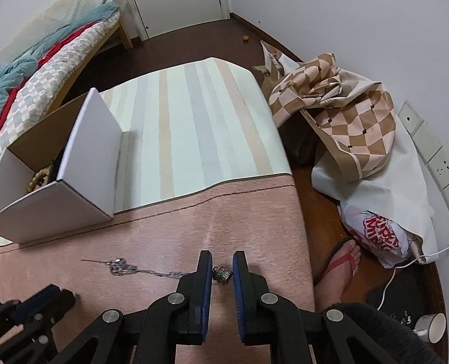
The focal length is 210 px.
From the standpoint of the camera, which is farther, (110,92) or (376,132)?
(376,132)

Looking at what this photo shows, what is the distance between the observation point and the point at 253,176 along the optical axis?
0.179 metres

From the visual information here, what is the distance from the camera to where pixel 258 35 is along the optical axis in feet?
4.534

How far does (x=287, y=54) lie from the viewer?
3.617 feet

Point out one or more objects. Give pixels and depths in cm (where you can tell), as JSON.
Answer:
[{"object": "silver chain", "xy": [127, 267]}, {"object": "red sandal", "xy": [333, 265], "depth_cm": 45.9}, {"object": "striped mat", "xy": [195, 124], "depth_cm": 22.1}]

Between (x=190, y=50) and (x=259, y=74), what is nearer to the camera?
(x=259, y=74)

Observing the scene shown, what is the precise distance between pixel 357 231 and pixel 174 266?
501 millimetres

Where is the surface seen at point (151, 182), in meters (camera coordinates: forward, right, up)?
(0.190, -0.067, 0.000)

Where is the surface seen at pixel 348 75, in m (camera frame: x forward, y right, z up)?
(0.561, 0.411, 0.367)

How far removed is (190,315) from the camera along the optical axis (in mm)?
67

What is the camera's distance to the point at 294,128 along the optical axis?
589 millimetres

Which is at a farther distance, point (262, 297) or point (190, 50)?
point (190, 50)

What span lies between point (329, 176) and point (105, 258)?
0.582m

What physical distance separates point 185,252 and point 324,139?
1.413 ft

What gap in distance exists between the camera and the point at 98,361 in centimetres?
3.6

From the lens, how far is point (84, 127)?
0.151 metres

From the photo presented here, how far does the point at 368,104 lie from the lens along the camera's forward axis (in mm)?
471

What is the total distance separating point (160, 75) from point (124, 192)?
205mm
